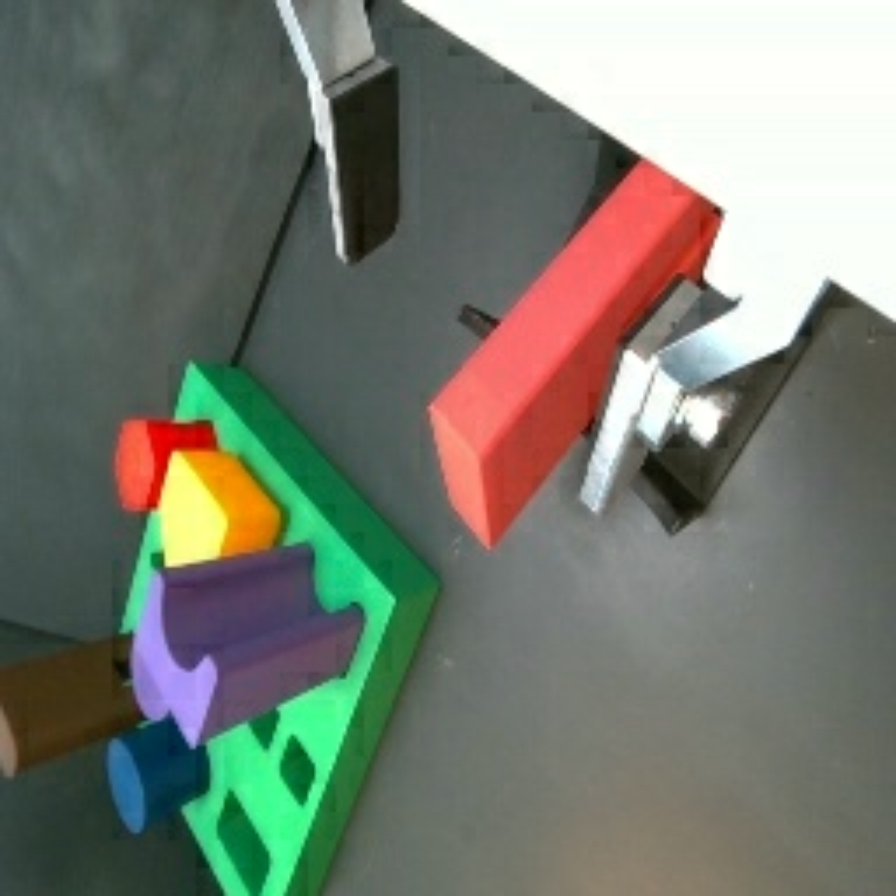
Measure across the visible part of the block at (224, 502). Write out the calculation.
Physical span: about 6.7 cm
Edges: (162, 510), (270, 497)
Apparent span = sqrt((270 - 162)^2 + (510 - 497)^2) = 109 px
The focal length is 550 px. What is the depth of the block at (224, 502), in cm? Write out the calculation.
Depth = focal length * physical span / apparent span = 550 * 6.7 / 109 = 33.8 cm
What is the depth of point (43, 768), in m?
0.454
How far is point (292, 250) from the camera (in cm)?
42.8
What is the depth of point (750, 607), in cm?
26.0
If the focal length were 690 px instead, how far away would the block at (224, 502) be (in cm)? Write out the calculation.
Depth = focal length * physical span / apparent span = 690 * 6.7 / 109 = 42.4 cm
